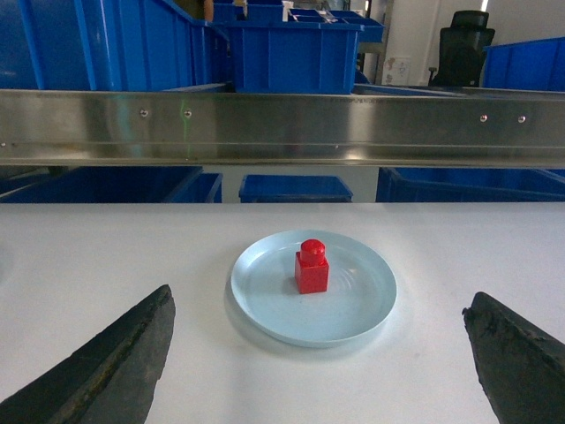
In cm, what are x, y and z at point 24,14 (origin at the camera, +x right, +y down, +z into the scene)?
(-30.5, -23.5, 40.8)

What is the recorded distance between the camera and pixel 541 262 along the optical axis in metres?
0.458

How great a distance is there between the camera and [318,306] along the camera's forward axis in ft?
1.213

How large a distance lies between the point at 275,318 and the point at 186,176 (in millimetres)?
775

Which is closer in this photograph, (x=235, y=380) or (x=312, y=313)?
(x=235, y=380)

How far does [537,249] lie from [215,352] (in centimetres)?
45.2

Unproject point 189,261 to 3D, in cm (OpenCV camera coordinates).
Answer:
(-12.0, 5.5, 43.2)

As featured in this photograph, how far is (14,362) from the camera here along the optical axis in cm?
30.7

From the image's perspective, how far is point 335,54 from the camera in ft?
2.998

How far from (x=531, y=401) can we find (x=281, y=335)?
26.3 centimetres

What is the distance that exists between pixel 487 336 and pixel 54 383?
0.318 ft

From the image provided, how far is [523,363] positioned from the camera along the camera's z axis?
7.6 cm

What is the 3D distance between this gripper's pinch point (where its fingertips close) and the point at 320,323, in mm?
265

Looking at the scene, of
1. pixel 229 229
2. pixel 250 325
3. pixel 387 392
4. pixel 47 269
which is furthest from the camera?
pixel 229 229

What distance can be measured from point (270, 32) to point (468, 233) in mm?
690

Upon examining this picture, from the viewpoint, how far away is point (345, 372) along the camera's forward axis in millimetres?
308

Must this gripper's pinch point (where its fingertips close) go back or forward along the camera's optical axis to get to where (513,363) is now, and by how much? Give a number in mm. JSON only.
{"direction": "back", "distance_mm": 21}

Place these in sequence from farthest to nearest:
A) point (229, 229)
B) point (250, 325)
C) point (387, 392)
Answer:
point (229, 229), point (250, 325), point (387, 392)

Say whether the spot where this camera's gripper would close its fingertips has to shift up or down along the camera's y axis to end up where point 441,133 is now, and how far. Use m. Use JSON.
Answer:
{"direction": "up", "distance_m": 0.142}

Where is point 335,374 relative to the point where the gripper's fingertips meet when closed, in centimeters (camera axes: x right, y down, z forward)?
(3.3, 11.4, 20.5)

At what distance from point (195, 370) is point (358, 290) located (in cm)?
18.9

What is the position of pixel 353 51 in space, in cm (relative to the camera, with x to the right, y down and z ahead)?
(16.7, -41.9, 88.5)

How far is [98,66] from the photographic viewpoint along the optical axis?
0.441 meters

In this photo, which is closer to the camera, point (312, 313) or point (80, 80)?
point (312, 313)

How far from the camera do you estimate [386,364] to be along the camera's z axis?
0.314 m

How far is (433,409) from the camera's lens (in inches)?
11.03

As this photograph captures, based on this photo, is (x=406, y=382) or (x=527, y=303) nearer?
(x=406, y=382)
